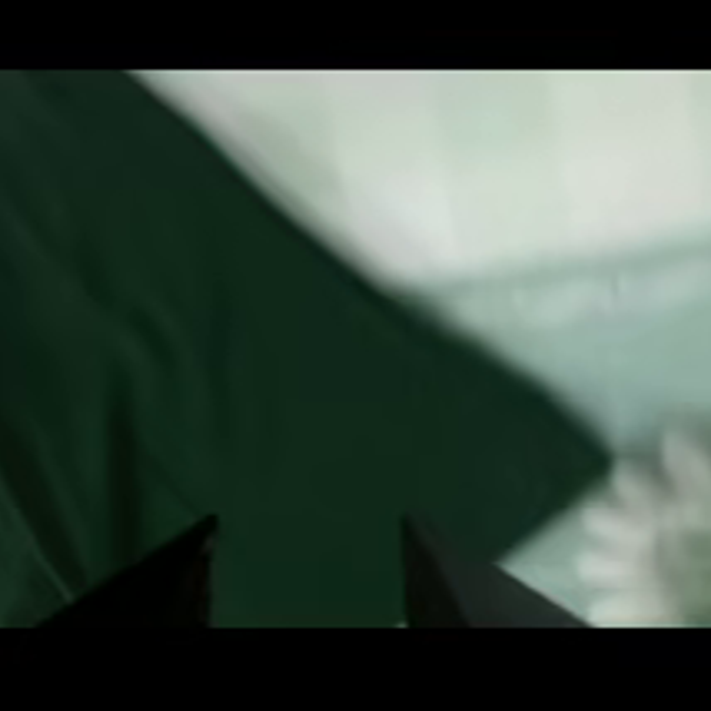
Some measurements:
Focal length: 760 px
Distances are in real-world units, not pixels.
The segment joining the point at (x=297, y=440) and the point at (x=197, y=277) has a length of 0.090 meters.
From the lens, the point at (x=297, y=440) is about 0.357 meters away.
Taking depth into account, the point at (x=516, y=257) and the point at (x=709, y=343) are 0.075 meters apart.
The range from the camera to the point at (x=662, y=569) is 0.304 meters.
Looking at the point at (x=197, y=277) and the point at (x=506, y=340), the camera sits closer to the point at (x=506, y=340).
